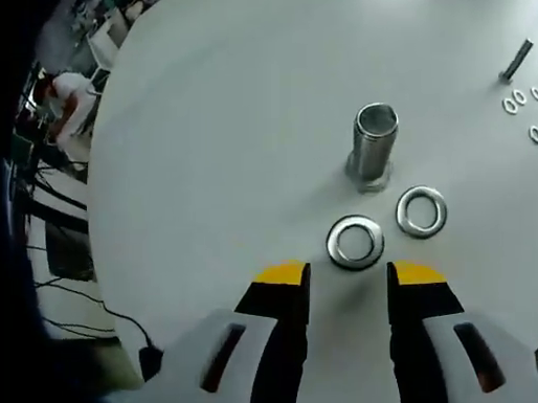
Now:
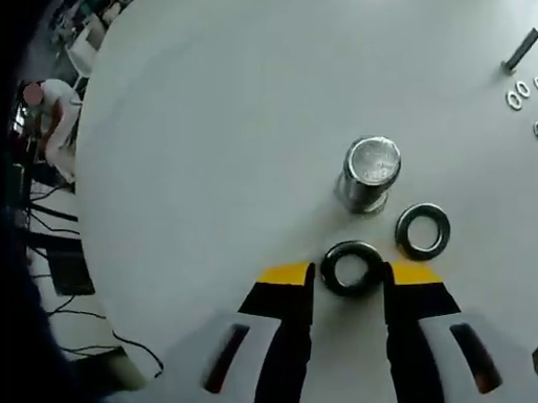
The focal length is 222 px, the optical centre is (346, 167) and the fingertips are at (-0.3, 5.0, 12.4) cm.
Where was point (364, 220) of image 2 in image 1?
[368, 196]
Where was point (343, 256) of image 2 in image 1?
[348, 229]
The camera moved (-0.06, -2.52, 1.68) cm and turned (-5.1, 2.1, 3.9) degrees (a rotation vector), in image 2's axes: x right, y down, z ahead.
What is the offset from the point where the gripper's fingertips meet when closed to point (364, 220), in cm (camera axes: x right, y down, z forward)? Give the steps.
Same point in image 1: (368, 196)
Lens distortion: small
With the camera's turn undone = (368, 196) rotated by (5.1, -2.1, -3.9) degrees = (361, 175)
Parallax in y = 175 − 220 = -45 px
Pixels from centre = 175 − 167 = 8 px
Depth = (focal length × move down − pixels from centre × move ahead) / parallax = (222 × (-2.52) − 8 × 1.68) / (-45) = (-559.44 − 13.44) / (-45) = -572.88 / (-45) = 12.7 cm
Right of the camera = (x − centre x) × depth / focal length = (364 − 346) × 12.7 / 222 = 1.0 cm
Down from the camera = (y − centre y) × depth / focal length = (220 − 167) × 12.7 / 222 = 3.0 cm
From the fingertips = (right, down, depth) − fingertips = (1.0, 3.0, 12.7) − (-0.3, 5.0, 12.4) = (1.3, -2.0, 0.3) cm
Would closing now pinch that exact spot? no
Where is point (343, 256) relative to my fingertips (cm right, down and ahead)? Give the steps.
Same point in image 1: (348, 229)
Lens distortion: too large to triangulate
Estimated depth ≈ 12.4 cm
Right of the camera ≈ -0.1 cm
Down from the camera ≈ 5.3 cm
From the fingertips = (right, down, depth) − fingertips = (-0.1, 5.3, 12.4) − (-0.3, 5.0, 12.4) = (0.2, 0.3, 0.0) cm
Would closing now pinch that exact spot? yes
